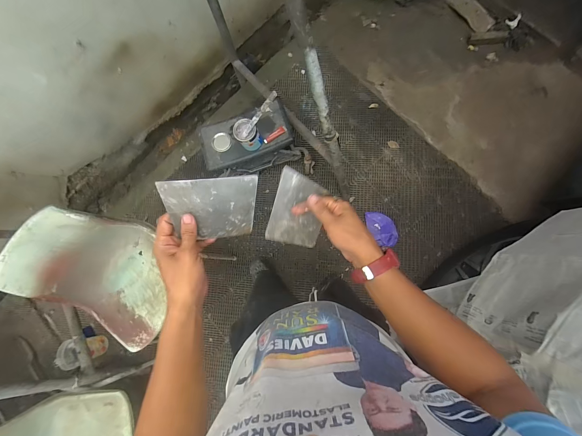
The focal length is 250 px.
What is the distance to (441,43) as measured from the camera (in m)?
1.510

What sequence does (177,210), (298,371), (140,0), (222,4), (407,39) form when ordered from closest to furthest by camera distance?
(298,371)
(177,210)
(140,0)
(222,4)
(407,39)

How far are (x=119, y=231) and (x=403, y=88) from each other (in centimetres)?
169.9

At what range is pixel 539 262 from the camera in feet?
2.283

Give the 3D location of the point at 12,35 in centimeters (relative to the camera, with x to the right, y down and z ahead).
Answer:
(-99.0, -64.9, 89.7)

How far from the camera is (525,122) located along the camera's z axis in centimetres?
139.2

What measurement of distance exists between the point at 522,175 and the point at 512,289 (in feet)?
3.312

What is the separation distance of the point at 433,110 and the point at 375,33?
2.011 feet

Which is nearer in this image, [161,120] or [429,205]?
[429,205]

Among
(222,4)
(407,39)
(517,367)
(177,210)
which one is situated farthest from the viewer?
(407,39)

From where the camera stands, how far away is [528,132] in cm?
137.3

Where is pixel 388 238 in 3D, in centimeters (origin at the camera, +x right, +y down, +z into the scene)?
(51.8, 10.9, 134.1)

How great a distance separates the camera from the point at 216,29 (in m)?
1.319

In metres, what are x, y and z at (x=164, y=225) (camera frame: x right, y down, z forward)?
(-0.192, 0.011, 0.384)

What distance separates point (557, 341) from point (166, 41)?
1.784 meters

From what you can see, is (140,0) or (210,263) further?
(210,263)

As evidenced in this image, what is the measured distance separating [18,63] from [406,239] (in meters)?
1.869

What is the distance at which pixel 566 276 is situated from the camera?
606 millimetres

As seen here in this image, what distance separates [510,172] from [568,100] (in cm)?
39.0

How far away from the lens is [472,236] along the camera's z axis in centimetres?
130.8

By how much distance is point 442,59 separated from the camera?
59.38 inches

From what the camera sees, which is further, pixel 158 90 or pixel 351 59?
pixel 351 59

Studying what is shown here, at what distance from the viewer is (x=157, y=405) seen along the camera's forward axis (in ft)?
1.071
